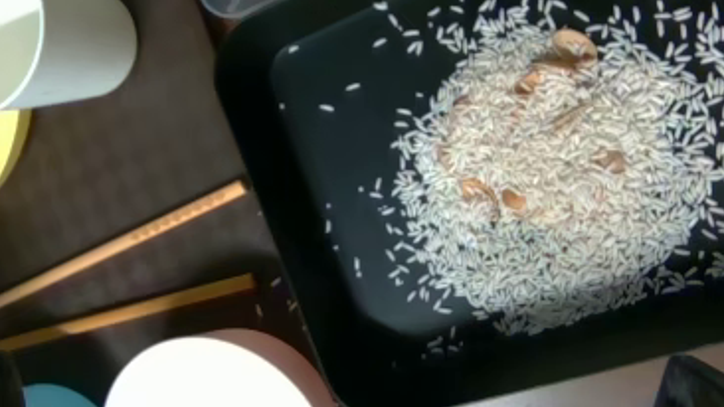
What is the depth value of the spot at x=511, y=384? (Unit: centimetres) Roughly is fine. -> Looks like 28 cm.
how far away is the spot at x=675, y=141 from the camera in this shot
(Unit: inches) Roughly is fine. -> The spot at x=675, y=141 sits about 11 in away.
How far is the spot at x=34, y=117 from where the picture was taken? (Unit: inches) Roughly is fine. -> 14 in or so.
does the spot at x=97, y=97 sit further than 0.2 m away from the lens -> Yes
